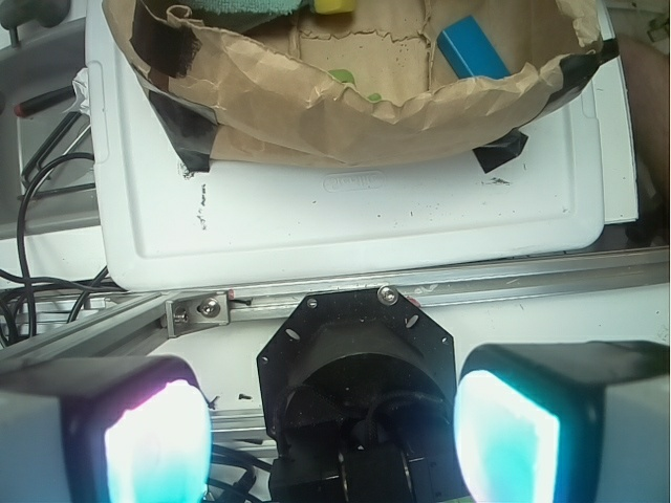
**Question:** How long would a straight line from point (29,147) to the aluminium rail at (418,288) be in mm?
**Answer:** approx. 383 mm

**Question:** In three-dimensional space, how far apart are point (86,265) and point (447,300) in mm?
**Answer:** approx. 316 mm

